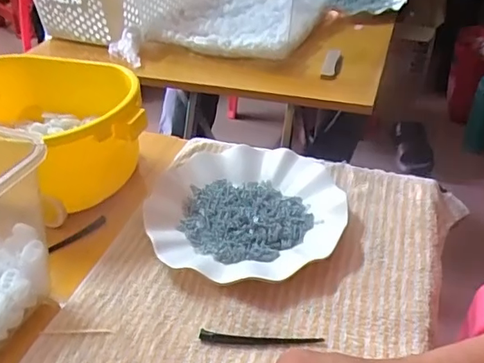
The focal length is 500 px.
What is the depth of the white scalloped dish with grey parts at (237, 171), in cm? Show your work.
Edge pixels: (142, 213), (347, 213)
True span ≈ 19.5 cm
Span in pixels = 347 - 142 = 205 px
Depth = focal length × true span / span in pixels = 500 × 19.5 / 205 = 47.6 cm
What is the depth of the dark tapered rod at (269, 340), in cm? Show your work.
Edge pixels: (199, 332), (323, 342)
True span ≈ 9.2 cm
Span in pixels = √((323 - 199)² + (342 - 332)²) = 124 px
Depth = focal length × true span / span in pixels = 500 × 9.2 / 124 = 37.1 cm
